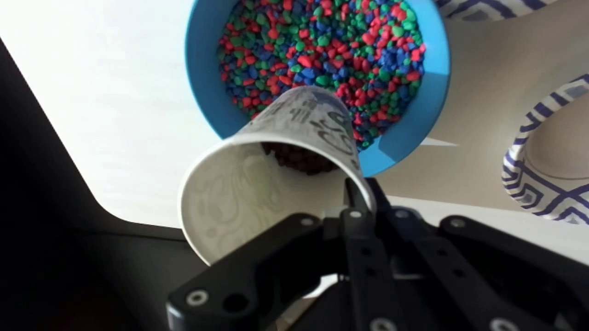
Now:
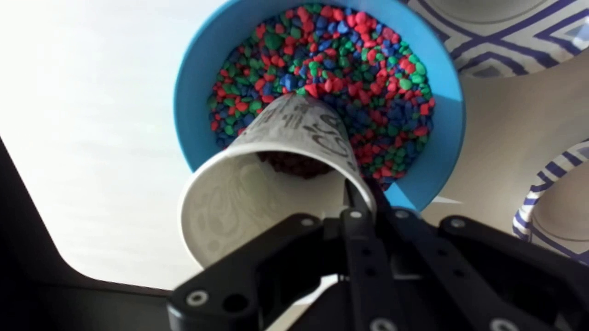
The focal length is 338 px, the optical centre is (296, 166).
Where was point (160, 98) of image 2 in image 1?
[173, 52]
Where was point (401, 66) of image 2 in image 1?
[393, 13]
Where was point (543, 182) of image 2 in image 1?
[531, 122]
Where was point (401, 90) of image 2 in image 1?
[393, 37]
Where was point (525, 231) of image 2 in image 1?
[514, 169]
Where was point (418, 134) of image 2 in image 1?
[410, 79]
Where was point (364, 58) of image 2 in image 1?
[358, 7]
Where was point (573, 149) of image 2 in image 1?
[561, 89]
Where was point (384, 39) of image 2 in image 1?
out of view
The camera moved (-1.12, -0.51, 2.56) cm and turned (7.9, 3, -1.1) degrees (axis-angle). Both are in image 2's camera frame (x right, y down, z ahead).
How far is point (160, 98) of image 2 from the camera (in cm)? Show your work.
Same point in image 1: (173, 52)
Lens distortion: small
With the camera's turn undone = (173, 52) rotated by (-7.9, -3, 1.1) degrees = (159, 98)
Shift in x = 159 − 160 = -1 px, too small to triangulate
Depth ≈ 28.6 cm
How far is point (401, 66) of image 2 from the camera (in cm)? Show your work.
Same point in image 1: (393, 13)
Lens distortion: small
With the camera's turn undone = (393, 13) rotated by (-7.9, -3, 1.1) degrees = (372, 69)
Shift in x = 372 − 401 = -29 px
Pixels from centre = 372 − 296 = 76 px
Depth = (focal length × move right − pixels from centre × move ahead) / shift = (338 × (-1.12) − 76 × 2.56) / (-29) = (-378.56 − 194.56) / (-29) = -573.12 / (-29) = 19.8 cm
